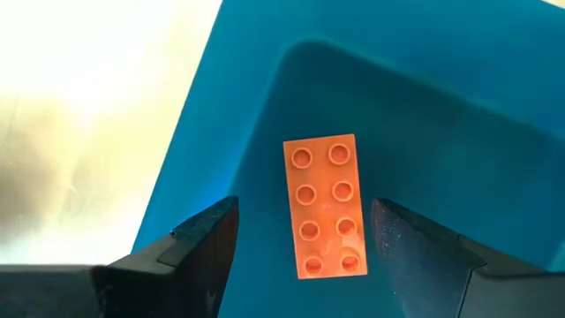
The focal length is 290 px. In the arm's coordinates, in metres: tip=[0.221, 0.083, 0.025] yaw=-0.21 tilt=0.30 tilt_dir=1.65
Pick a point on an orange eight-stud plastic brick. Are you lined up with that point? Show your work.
Orange eight-stud plastic brick: at (326, 205)
Spot straight below the gripper: (310, 207)
Gap right in the image ≈ 0.006 m
Gap up in the image ≈ 0.001 m
Image right, in the arm's axes = (cos(yaw), sin(yaw)) = (cos(-0.21), sin(-0.21)) = (0.978, -0.208)
Image up, in the arm's axes = (-sin(yaw), cos(yaw)) = (0.208, 0.978)
Move = gap right · image right + gap up · image up = 0.006 · (0.978, -0.208) + 0.001 · (0.208, 0.978) = (0.006, 0.000) m
Target = tip + move = (0.221, 0.083) + (0.006, 0.000) = (0.227, 0.083) m
Length of the move = √(0.006² + 0.000²) = 0.006 m
Lined up (within 0.02 m)? 0.006 < 0.02, so yes
